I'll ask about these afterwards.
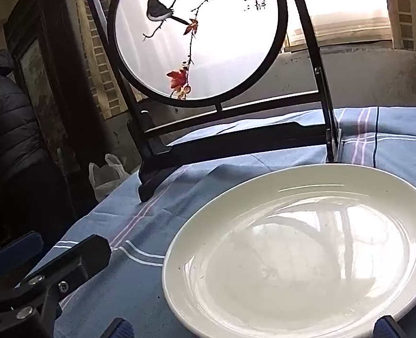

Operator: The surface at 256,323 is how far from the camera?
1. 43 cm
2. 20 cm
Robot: 2.
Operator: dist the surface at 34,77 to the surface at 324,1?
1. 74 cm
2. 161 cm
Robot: 2.
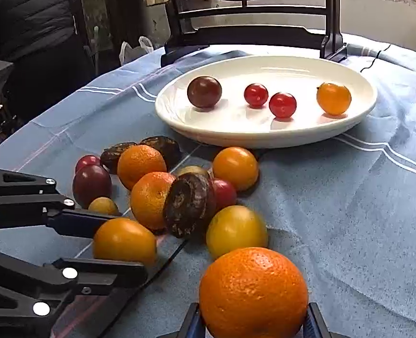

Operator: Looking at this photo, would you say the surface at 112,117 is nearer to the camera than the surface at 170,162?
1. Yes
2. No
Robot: 2.
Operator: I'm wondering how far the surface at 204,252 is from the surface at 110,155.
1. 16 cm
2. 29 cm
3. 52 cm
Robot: 1.
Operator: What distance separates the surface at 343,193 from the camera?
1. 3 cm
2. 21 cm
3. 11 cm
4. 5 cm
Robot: 2.
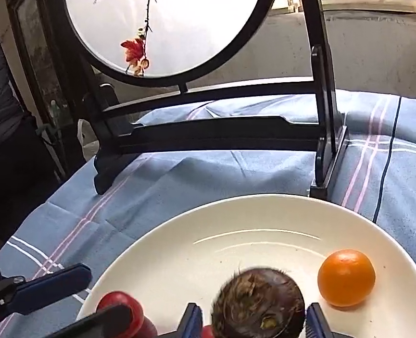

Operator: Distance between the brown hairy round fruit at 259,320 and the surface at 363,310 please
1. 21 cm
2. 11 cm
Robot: 2.
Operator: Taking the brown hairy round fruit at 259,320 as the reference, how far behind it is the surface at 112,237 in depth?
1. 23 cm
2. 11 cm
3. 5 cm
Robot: 1.
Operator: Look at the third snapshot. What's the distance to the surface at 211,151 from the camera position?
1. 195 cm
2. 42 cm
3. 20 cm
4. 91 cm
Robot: 2.
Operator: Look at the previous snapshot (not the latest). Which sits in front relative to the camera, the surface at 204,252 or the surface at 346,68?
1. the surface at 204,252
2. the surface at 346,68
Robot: 1.
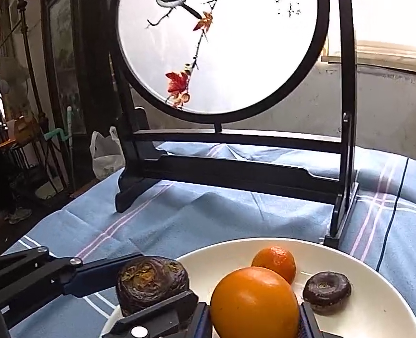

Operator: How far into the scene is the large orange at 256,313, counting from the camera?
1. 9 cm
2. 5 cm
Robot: 1.
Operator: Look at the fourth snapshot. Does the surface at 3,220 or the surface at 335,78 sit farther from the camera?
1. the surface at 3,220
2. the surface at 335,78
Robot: 1.
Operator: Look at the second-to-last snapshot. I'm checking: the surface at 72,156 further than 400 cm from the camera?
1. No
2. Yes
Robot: 1.
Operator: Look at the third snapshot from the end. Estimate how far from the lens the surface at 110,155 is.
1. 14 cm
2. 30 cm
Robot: 2.
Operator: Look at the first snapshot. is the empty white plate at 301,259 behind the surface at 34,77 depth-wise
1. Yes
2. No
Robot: 2.
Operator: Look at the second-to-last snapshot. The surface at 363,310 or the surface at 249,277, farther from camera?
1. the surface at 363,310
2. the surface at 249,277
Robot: 1.
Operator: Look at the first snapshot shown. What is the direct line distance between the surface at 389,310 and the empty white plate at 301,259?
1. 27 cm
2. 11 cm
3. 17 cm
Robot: 2.
